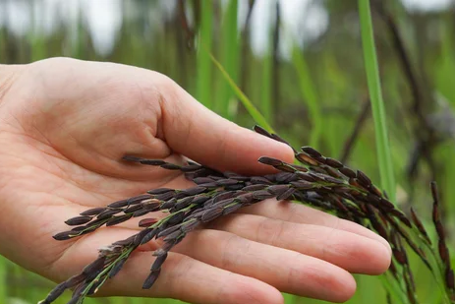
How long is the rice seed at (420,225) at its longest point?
approx. 1.3 cm
